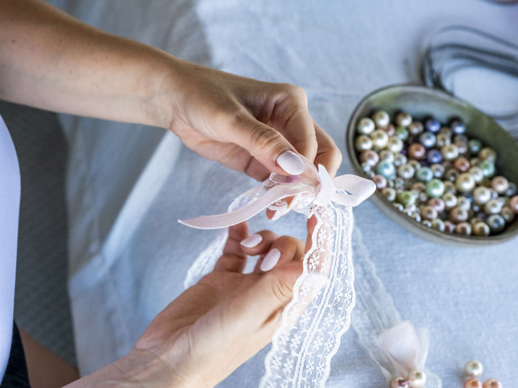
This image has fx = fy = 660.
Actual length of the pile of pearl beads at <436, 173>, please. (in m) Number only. 0.134
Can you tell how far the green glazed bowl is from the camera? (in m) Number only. 0.511
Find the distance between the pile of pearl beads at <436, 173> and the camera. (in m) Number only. 0.503
